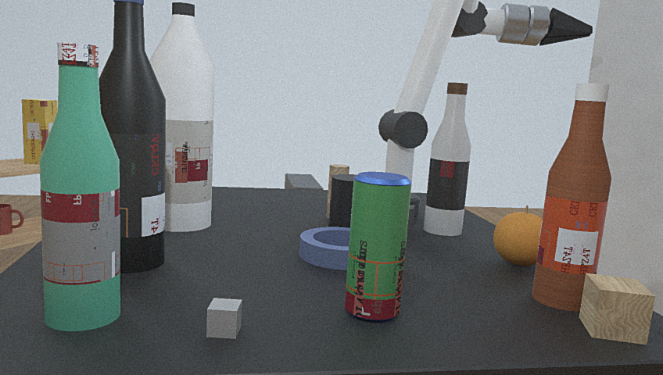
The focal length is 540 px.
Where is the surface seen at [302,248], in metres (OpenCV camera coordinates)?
(-0.035, 0.075, 0.664)

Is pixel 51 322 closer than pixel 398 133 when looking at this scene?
Yes

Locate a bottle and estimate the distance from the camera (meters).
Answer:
(80, 201), 0.424 meters

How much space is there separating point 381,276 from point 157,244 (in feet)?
0.87

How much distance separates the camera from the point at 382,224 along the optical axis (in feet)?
1.56

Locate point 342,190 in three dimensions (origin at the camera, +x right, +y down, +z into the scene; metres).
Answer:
(0.016, 0.004, 0.748)

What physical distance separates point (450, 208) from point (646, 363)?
0.39m

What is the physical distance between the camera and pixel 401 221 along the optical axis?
481mm

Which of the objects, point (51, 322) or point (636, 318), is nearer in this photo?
point (51, 322)

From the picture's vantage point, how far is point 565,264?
549 mm

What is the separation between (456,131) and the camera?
2.636ft

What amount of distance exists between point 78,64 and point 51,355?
222 millimetres

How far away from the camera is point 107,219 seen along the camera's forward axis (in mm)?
442

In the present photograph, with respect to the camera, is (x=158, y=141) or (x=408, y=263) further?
(x=408, y=263)

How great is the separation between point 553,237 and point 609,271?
0.68 metres

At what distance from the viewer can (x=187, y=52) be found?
716 mm

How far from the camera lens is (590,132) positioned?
53.6 centimetres

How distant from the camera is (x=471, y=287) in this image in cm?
60.4
